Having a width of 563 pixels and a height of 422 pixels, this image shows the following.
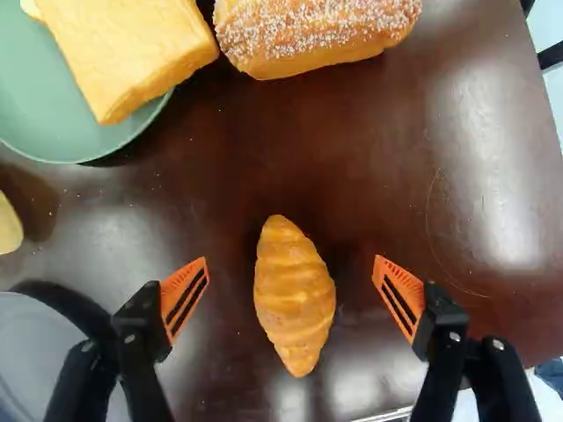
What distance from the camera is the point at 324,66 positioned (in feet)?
0.56

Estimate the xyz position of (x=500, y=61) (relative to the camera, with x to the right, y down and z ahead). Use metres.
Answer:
(0.165, -0.123, 0.158)

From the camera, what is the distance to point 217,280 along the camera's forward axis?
20.6cm

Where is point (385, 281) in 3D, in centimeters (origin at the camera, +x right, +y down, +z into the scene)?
(7.3, 4.8, 16.0)

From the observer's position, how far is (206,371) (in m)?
0.22

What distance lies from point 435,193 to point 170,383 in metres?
0.33

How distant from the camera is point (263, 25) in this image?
0.12 meters

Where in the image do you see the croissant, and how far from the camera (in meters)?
[296,295], 0.156 meters

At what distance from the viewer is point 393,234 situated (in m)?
0.19

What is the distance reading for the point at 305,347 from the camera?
16.9cm

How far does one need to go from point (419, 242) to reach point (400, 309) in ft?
0.24

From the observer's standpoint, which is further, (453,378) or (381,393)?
(381,393)

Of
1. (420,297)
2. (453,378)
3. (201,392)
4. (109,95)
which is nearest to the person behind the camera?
(453,378)

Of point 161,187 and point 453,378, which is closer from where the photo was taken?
point 453,378

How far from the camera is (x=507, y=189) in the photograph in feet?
0.57

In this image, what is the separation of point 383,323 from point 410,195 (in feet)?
0.40

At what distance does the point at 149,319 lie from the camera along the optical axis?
4.36 inches

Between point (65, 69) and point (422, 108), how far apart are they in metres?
0.31
